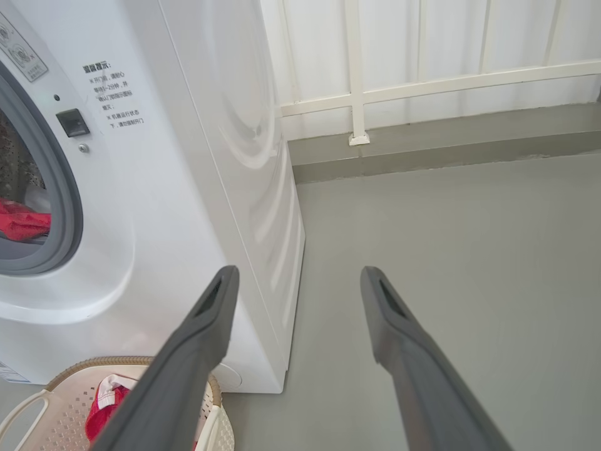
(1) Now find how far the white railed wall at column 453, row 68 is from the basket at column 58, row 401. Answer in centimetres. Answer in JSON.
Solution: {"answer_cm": 138.8}
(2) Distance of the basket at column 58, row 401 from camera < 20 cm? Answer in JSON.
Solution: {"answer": false}
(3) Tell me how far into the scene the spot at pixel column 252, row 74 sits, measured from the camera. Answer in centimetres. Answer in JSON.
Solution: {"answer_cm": 48.3}
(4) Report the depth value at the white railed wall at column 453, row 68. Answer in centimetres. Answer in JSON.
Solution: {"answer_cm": 110.9}
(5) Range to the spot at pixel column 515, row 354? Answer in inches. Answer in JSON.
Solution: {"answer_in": 19.9}
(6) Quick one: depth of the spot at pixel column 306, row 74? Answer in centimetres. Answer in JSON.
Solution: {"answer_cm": 118.4}
